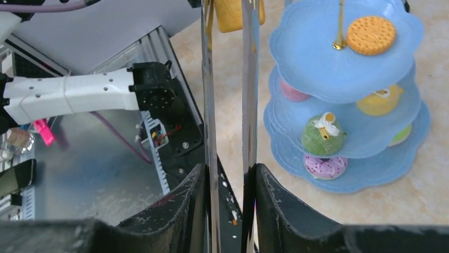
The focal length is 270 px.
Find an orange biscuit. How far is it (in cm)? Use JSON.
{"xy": [371, 33], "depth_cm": 27.5}
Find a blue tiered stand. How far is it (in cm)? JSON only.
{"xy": [338, 76], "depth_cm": 27.9}
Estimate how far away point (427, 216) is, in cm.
37.6
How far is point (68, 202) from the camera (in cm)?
60.9
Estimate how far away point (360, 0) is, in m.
0.298
